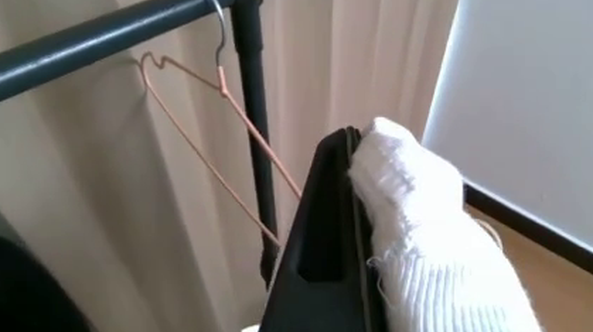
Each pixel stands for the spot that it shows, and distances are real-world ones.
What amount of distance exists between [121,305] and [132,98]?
1.359 feet

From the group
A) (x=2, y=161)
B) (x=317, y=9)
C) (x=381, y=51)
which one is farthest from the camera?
(x=381, y=51)

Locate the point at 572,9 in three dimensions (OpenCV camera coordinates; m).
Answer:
(0.679, -0.387, 1.079)

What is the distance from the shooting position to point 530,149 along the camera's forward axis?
4.525 ft

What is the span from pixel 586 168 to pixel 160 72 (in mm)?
1217

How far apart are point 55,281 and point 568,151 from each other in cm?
131.5

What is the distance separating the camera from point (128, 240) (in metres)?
0.798

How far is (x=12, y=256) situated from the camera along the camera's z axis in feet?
1.935

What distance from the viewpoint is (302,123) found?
38.93 inches

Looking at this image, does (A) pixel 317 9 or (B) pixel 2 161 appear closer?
(B) pixel 2 161

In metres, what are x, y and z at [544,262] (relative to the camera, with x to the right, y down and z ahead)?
(0.867, 0.337, 1.551)

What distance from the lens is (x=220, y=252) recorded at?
1.047 m

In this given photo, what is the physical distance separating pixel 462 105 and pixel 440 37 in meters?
0.315

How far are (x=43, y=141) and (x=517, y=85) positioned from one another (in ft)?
3.937

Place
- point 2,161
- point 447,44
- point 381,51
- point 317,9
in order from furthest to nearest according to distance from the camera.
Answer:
point 447,44
point 381,51
point 317,9
point 2,161

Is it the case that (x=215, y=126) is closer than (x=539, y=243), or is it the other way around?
(x=215, y=126)

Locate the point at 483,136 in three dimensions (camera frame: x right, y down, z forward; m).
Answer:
(0.614, -0.098, 1.473)

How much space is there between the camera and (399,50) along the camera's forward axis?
110.0 cm

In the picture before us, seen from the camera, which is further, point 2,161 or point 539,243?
point 539,243

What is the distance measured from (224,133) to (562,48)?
90.6cm

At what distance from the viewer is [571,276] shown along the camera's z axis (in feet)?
4.935

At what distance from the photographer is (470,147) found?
1.535m

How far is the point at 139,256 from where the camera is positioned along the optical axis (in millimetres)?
837
